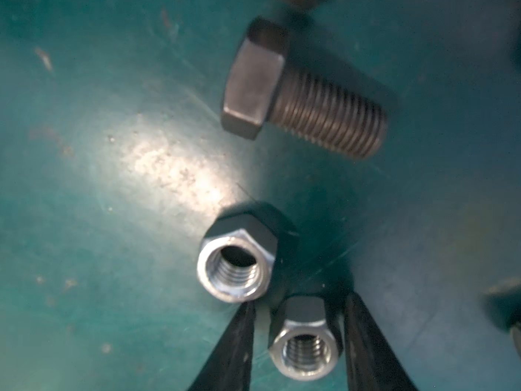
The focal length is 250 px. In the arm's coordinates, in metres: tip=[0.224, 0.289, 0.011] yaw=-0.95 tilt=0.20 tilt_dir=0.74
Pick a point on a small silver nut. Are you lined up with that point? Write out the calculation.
Small silver nut: at (304, 346)
Where the gripper would land: (301, 326)
Offset right in the image: about 0.001 m
Offset up in the image: about -0.003 m
Image right, in the arm's axes = (cos(yaw), sin(yaw)) = (cos(-0.95), sin(-0.95)) = (0.582, -0.813)
Image up, in the arm's axes = (-sin(yaw), cos(yaw)) = (0.813, 0.582)
Move = offset right * image right + offset up * image up = 0.001 * (0.582, -0.813) + (-0.003) * (0.813, 0.582) = (-0.002, -0.003) m
Target = tip + move = (0.224, 0.289) + (-0.002, -0.003) = (0.222, 0.286) m
Length of the move = sqrt((-0.002)^2 + (-0.003)^2) = 0.004 m
Lined up (within 0.02 m)? 0.004 < 0.02, so yes
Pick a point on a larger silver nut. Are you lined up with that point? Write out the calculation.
Larger silver nut: at (233, 265)
Where the gripper would land: (301, 326)
Offset right in the image: about -0.025 m
Offset up in the image: about 0.024 m
Image right, in the arm's axes = (cos(yaw), sin(yaw)) = (cos(-0.95), sin(-0.95)) = (0.582, -0.813)
Image up, in the arm's axes = (-sin(yaw), cos(yaw)) = (0.813, 0.582)
Move = offset right * image right + offset up * image up = -0.025 * (0.582, -0.813) + 0.024 * (0.813, 0.582) = (0.005, 0.034) m
Target = tip + move = (0.224, 0.289) + (0.005, 0.034) = (0.229, 0.323) m
Length of the move = sqrt(0.005^2 + 0.034^2) = 0.034 m
Lined up (within 0.02 m)? 0.034 >= 0.02, so no
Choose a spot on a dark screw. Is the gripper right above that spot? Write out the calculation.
Dark screw: at (296, 97)
Where the gripper would land: (301, 326)
Offset right in the image: about -0.003 m
Offset up in the image: about 0.076 m
Image right, in the arm's axes = (cos(yaw), sin(yaw)) = (cos(-0.95), sin(-0.95)) = (0.582, -0.813)
Image up, in the arm's axes = (-sin(yaw), cos(yaw)) = (0.813, 0.582)
Move = offset right * image right + offset up * image up = -0.003 * (0.582, -0.813) + 0.076 * (0.813, 0.582) = (0.060, 0.047) m
Target = tip + move = (0.224, 0.289) + (0.060, 0.047) = (0.284, 0.336) m
Length of the move = sqrt(0.060^2 + 0.047^2) = 0.076 m
Lined up (within 0.02 m)? 0.076 >= 0.02, so no
